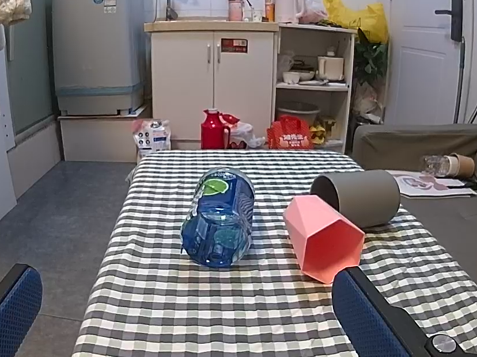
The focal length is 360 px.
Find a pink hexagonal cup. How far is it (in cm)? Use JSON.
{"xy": [328, 242], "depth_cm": 30.1}
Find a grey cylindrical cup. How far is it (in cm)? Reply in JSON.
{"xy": [366, 198], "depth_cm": 36.5}
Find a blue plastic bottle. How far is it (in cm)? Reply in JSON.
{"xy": [216, 229], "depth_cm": 32.5}
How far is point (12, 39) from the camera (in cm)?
152.3
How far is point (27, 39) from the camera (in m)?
1.664
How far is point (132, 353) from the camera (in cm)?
24.2
